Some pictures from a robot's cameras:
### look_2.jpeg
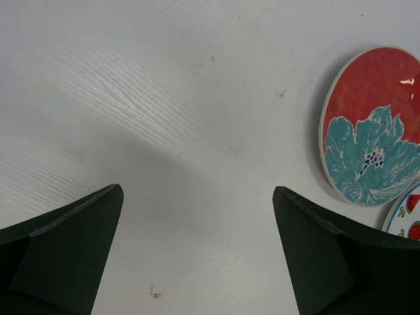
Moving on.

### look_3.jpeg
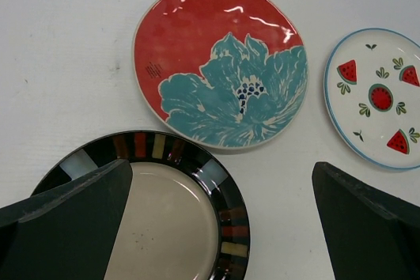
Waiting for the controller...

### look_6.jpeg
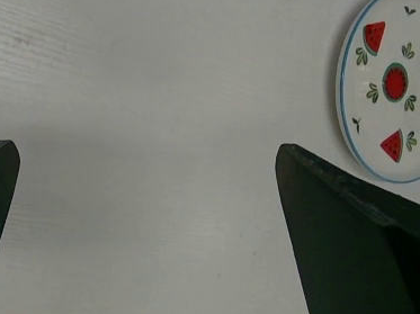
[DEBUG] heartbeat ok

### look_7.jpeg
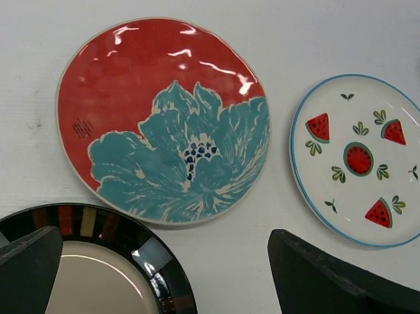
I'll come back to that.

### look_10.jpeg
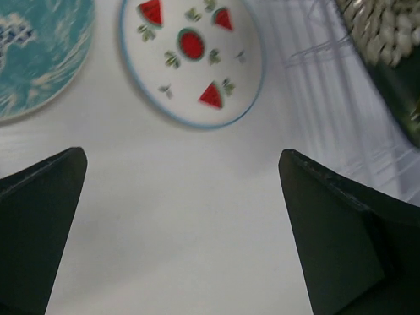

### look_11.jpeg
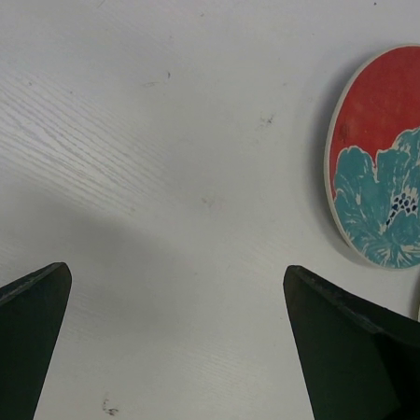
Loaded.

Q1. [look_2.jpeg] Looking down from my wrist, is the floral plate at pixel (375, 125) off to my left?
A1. no

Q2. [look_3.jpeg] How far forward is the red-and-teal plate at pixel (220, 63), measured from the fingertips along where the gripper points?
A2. The red-and-teal plate at pixel (220, 63) is 225 millimetres ahead.

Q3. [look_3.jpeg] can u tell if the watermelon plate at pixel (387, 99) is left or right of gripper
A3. My answer: right.

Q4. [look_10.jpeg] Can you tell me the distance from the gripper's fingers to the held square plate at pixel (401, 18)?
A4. Around 223 millimetres to the held square plate at pixel (401, 18).

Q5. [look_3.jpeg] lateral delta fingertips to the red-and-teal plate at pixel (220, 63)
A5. Probably 11 millimetres to the left.

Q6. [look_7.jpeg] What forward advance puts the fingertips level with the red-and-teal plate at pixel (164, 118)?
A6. Around 207 millimetres to go.

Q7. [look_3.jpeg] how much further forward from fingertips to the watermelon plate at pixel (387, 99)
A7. Around 231 millimetres forward.

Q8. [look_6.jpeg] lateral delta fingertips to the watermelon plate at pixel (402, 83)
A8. 258 millimetres to the right, roughly.

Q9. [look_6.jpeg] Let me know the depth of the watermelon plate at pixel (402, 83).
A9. Roughly 464 millimetres from the viewpoint.

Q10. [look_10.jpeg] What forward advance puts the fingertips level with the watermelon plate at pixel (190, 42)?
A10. Looks like 241 millimetres.

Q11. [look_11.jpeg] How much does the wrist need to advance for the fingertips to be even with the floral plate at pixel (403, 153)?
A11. Estimated 210 millimetres.

